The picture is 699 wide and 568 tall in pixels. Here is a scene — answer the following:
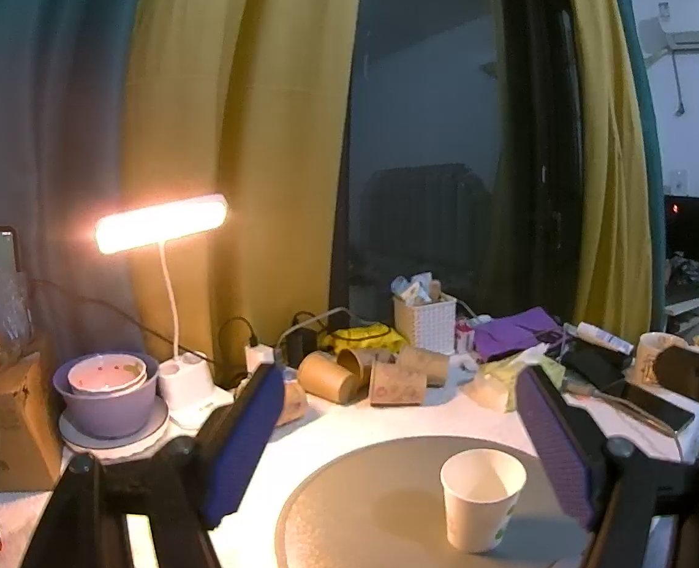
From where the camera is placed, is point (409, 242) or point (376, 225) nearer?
point (376, 225)

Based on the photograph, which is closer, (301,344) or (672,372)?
(672,372)

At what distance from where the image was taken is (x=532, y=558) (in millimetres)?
240

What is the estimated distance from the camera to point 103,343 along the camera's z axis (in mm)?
494

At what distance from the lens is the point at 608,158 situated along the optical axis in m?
0.983

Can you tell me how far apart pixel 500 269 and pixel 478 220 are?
22.8 centimetres

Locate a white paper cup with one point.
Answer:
[483,498]

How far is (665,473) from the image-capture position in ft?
0.186

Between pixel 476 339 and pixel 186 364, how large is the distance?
0.539 metres

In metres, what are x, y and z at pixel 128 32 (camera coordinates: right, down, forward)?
(-0.315, -0.332, 0.359)

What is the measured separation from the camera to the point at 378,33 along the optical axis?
2.541ft

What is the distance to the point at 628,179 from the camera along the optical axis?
98.1cm

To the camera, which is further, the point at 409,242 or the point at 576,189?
the point at 576,189

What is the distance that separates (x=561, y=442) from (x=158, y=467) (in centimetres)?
9.9

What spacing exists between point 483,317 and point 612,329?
21.99 inches

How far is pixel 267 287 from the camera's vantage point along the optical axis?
0.614 m

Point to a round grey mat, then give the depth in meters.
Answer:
(375, 562), 0.267 meters

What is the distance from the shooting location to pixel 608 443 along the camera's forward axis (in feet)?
0.227

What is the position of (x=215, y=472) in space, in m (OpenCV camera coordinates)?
(-0.033, 0.044, 0.078)
